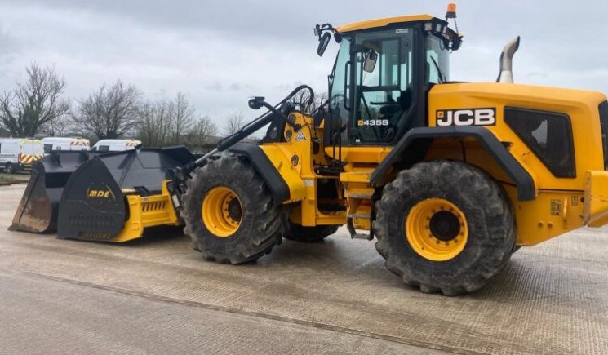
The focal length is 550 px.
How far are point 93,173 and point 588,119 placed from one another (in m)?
6.23

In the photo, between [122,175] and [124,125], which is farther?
[124,125]

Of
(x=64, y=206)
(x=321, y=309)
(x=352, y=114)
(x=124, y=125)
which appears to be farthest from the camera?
(x=124, y=125)

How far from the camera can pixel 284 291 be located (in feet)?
17.9

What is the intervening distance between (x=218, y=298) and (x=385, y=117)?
2.62m

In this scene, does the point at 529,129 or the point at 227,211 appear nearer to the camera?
the point at 529,129

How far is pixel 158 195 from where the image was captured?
26.0 feet

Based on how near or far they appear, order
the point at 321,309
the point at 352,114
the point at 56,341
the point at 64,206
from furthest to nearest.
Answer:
the point at 64,206
the point at 352,114
the point at 321,309
the point at 56,341

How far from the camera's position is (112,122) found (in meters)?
47.2

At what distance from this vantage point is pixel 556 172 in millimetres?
5189

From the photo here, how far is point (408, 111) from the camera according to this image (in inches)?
229

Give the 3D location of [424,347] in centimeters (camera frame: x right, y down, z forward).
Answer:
(88, 124, 399)

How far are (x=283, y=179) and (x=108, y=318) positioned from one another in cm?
256

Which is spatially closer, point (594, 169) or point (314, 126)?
point (594, 169)

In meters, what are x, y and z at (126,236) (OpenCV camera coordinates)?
(-2.48, 0.82, 7.62)

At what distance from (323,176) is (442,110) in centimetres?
169

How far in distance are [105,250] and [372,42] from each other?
14.8 feet

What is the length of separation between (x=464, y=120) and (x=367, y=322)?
7.62ft

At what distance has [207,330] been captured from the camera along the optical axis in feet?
14.3

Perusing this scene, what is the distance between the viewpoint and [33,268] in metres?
6.37

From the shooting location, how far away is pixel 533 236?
5.28m

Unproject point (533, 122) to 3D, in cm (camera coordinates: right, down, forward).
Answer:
(220, -53, 524)

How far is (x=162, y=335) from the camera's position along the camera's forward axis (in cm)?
425
